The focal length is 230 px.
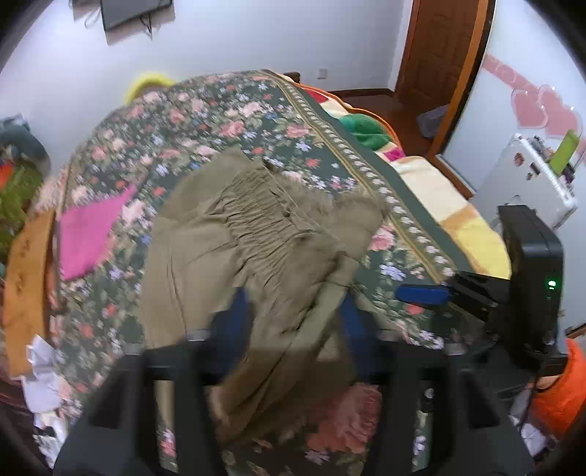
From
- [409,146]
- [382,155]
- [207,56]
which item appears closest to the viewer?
[382,155]

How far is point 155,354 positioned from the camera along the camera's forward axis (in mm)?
63

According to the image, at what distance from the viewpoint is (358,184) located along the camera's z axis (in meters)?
0.32

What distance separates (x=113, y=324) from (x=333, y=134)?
1.529 ft

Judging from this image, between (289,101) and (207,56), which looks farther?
(207,56)

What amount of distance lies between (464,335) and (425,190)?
8.74 inches

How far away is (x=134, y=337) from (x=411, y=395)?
0.805 feet

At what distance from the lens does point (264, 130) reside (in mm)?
450

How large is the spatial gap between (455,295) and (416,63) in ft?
7.39

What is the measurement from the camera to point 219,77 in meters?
0.57

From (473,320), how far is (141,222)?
437mm

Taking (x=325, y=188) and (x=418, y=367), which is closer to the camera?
(x=418, y=367)

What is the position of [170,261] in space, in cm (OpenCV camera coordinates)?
(-12.7, 2.6, 20.6)

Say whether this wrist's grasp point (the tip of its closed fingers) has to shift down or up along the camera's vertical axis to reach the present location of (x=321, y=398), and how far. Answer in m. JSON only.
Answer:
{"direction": "down", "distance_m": 0.082}

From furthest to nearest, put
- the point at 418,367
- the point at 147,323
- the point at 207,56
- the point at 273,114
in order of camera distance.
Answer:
the point at 207,56, the point at 273,114, the point at 147,323, the point at 418,367

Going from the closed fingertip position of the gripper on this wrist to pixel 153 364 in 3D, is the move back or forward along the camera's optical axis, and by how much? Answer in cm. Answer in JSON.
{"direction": "back", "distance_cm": 7.2}

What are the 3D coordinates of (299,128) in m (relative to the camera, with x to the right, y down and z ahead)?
(0.010, -0.226, 0.436)

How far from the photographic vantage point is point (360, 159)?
35.1 cm

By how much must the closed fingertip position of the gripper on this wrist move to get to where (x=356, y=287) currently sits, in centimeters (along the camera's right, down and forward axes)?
(6.5, 1.8, 9.4)

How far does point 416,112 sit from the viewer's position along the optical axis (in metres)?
1.70

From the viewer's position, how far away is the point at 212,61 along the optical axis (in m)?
1.02

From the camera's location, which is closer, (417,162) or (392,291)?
(392,291)

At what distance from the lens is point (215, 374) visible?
0.213ft

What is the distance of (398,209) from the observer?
286 mm

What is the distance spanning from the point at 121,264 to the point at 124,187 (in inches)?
11.87

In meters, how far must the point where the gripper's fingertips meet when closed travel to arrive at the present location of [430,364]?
0.09

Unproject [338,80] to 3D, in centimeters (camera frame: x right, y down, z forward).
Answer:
(38.4, -134.6, 157.9)
